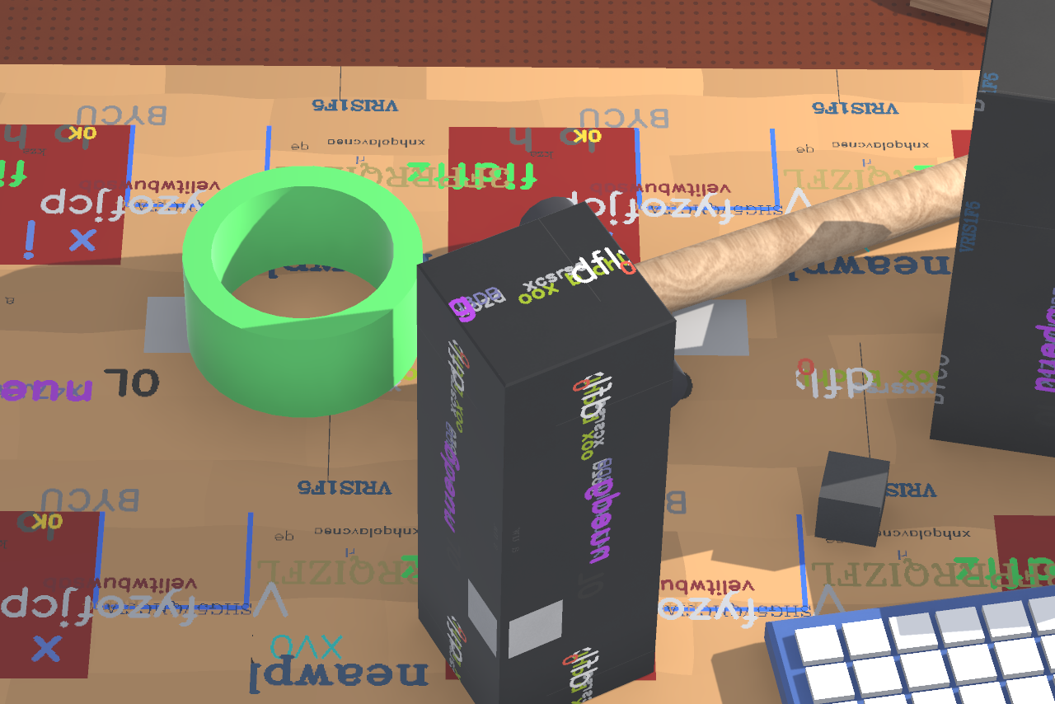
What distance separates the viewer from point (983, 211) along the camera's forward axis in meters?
1.601

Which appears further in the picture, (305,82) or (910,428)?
(305,82)

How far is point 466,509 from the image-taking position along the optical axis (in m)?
1.531

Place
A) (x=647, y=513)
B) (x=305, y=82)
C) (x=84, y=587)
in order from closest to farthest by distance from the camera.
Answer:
(x=647, y=513)
(x=84, y=587)
(x=305, y=82)

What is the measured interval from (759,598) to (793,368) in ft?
0.412

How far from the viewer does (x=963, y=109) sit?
1838mm

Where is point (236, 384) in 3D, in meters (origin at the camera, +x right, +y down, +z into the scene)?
(-0.121, 0.014, 1.704)

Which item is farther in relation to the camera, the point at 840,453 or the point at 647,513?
the point at 840,453

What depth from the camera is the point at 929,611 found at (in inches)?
64.01

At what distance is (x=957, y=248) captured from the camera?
63.75 inches

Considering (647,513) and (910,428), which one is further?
(910,428)

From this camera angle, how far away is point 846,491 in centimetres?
165.2

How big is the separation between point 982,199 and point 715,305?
189 mm

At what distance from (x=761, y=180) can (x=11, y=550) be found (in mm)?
378

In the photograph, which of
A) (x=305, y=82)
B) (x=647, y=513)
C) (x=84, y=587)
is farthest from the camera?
(x=305, y=82)

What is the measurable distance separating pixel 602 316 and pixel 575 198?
0.333 m

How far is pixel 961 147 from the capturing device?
5.976ft

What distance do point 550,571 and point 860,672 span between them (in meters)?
0.144

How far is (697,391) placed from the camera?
5.646 feet

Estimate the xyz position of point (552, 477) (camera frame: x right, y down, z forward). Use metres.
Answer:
(0.009, 0.046, 1.496)

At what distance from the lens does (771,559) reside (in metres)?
1.661

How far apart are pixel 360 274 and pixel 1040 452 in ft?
0.986

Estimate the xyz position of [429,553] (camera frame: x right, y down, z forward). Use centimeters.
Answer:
(-3.8, 7.8, 159.3)
